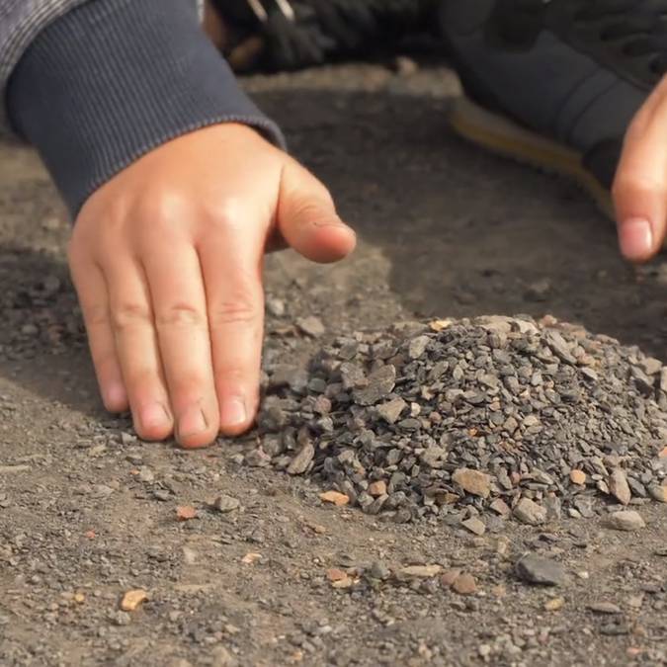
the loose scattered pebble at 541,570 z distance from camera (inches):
28.2
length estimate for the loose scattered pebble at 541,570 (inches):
0.8
